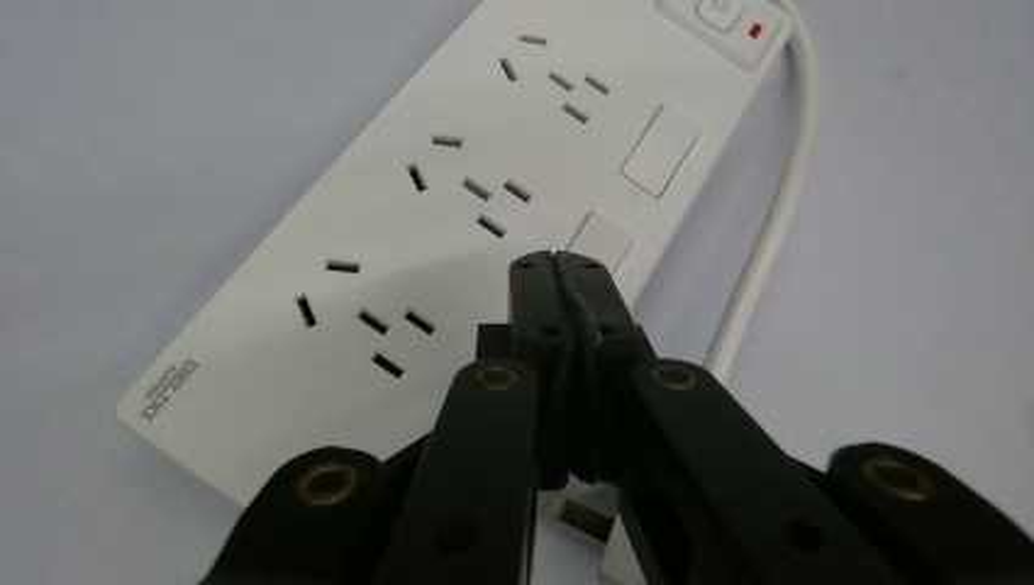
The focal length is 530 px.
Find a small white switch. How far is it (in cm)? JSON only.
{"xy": [674, 130], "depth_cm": 15.6}
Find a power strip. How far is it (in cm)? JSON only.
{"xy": [545, 145], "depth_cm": 14.8}
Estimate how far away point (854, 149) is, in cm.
19.8
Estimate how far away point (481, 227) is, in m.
0.138
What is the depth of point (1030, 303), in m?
0.196
